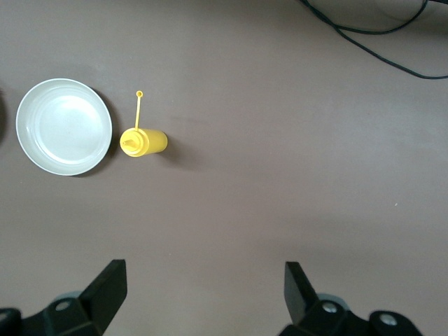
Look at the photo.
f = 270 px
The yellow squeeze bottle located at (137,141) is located 313 mm from the end effector's fingertips.
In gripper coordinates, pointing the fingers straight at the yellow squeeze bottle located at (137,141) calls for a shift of 127 mm left and 72 mm up.
